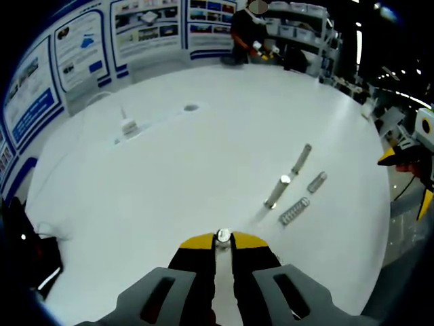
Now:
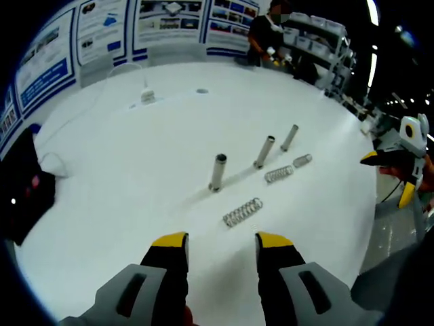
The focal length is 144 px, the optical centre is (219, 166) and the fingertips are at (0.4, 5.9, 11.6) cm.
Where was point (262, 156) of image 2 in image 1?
[274, 197]
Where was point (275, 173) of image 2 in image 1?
[290, 212]
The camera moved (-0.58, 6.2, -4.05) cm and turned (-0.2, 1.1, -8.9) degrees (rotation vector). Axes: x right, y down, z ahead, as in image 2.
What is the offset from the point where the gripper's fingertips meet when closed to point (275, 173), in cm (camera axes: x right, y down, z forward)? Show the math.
In image 1: (290, 212)
Lens distortion: too large to triangulate
Depth ≈ 20.9 cm
Right of the camera ≈ 8.6 cm
Down from the camera ≈ 1.1 cm
From the fingertips = (right, down, depth) − fingertips = (8.6, 1.1, 20.9) − (0.4, 5.9, 11.6) = (8.2, -4.8, 9.3) cm
If I closed now, would that point be between the fingertips? no
